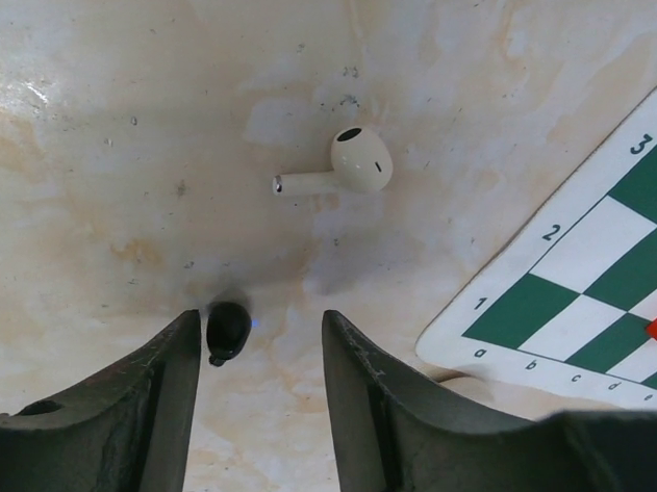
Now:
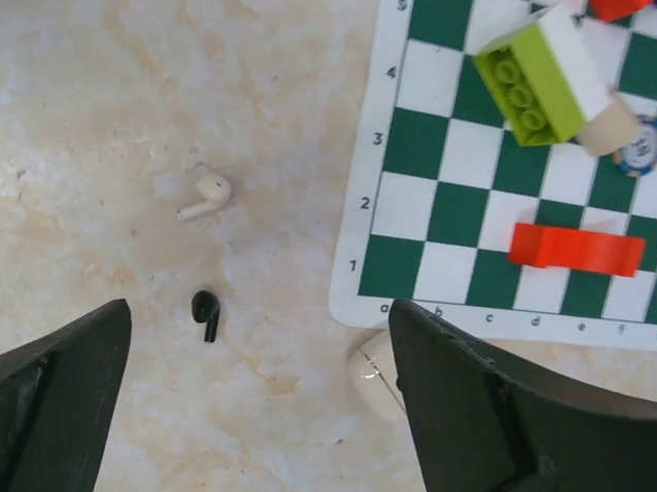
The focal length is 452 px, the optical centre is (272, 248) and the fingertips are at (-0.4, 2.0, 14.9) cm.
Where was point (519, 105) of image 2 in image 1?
out of view
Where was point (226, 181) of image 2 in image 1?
[388, 156]
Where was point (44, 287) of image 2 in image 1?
out of view
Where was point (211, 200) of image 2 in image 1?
[344, 176]
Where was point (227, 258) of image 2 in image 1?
[319, 260]
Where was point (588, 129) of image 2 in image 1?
out of view
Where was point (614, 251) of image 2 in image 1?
out of view
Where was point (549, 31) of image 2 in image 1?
out of view
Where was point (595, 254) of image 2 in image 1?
out of view
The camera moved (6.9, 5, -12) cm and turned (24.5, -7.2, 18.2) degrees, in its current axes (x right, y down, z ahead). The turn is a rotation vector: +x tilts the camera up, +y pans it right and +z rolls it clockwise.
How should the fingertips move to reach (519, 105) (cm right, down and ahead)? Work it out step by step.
Same point in image 1: out of view, so can't triangulate
Depth by eye ≈ 25.6 cm
Right of the camera = (x − centre x) × depth / focal length = (519 − 272) × 25.6 / 452 = 14.0 cm
Down from the camera = (y − centre y) × depth / focal length = (105 − 248) × 25.6 / 452 = -8.1 cm
From the fingertips = (right, down, depth) − fingertips = (14.0, -8.1, 25.6) − (-0.4, 2.0, 14.9) = (14.4, -10.1, 10.7) cm
Between the fingers? no
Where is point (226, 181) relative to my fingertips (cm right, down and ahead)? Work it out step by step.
Same point in image 1: (388, 156)
Lens distortion: small
Corrected for the turn = (388, 156) rotated by (-24.5, 7.2, -18.2) degrees = (444, 307)
Disparity in x = 444 − 226 = 218 px
Pixels from centre = 444 − 272 = 172 px
Depth = (focal length × move right − pixels from centre × move ahead) / disparity = (452 × 6.9 − 172 × (-12)) / 218 = (3118.8 − (-2064)) / 218 = 5182.8 / 218 = 23.8 cm
Right of the camera = (x − centre x) × depth / focal length = (226 − 272) × 23.8 / 452 = -2.4 cm
Down from the camera = (y − centre y) × depth / focal length = (181 − 248) × 23.8 / 452 = -3.5 cm
From the fingertips = (right, down, depth) − fingertips = (-2.4, -3.5, 23.8) − (-0.4, 2.0, 14.9) = (-2.0, -5.5, 8.9) cm
Between the fingers? no
